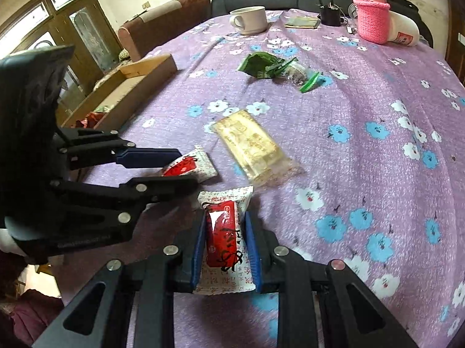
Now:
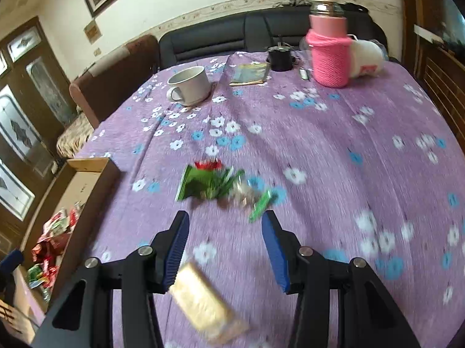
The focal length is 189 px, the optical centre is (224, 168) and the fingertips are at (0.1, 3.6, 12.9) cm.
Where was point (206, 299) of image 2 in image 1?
[256, 136]
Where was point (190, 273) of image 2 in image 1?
[242, 116]
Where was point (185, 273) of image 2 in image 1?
[237, 116]
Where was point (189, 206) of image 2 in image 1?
[246, 81]
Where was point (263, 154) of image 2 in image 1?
[313, 59]
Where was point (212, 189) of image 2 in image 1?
[270, 65]
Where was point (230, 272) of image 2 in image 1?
[281, 122]
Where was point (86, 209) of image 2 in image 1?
[135, 91]
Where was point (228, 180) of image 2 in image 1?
[284, 65]
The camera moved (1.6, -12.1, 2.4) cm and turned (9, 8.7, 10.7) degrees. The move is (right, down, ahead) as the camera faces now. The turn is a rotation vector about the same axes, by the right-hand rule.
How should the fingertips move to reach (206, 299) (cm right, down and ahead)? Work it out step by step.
Match in image 1: (256, 136)
Lens distortion: too large to triangulate
Depth by eye ≈ 13.7 cm
Right of the camera ≈ -1.6 cm
Down from the camera ≈ 11.6 cm
From the fingertips = (right, down, depth) - fingertips = (-1.6, 11.6, 13.7) - (0.1, 3.6, 12.9) = (-1.7, 8.0, 0.8) cm
Between the fingers? no
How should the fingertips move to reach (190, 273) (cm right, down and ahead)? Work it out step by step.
Match in image 1: (242, 116)
Lens distortion: too large to triangulate
Depth by eye ≈ 15.9 cm
Right of the camera ≈ -3.3 cm
Down from the camera ≈ 10.1 cm
From the fingertips = (right, down, depth) - fingertips = (-3.3, 10.1, 15.9) - (0.1, 3.6, 12.9) = (-3.4, 6.5, 3.0) cm
Between the fingers? no
